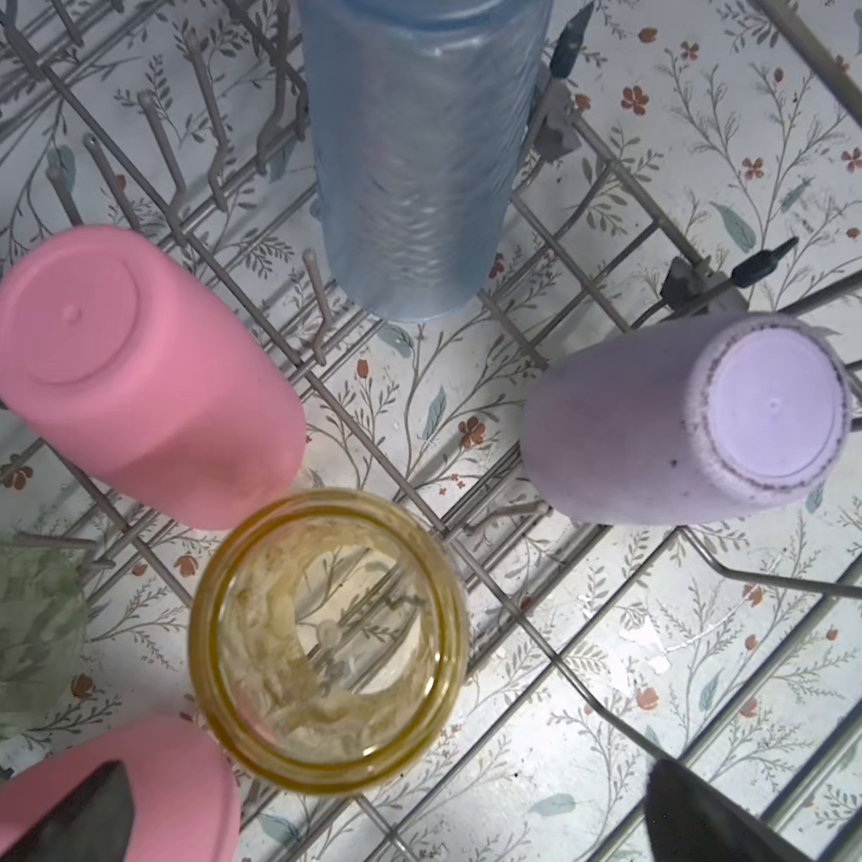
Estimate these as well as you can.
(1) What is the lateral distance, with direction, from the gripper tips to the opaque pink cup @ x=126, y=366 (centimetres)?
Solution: For the opaque pink cup @ x=126, y=366: 7 cm to the left.
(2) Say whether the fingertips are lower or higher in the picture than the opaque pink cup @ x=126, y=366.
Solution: The fingertips are lower in the picture.
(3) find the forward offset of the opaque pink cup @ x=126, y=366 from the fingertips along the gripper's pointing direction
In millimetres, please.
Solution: 85 mm ahead.
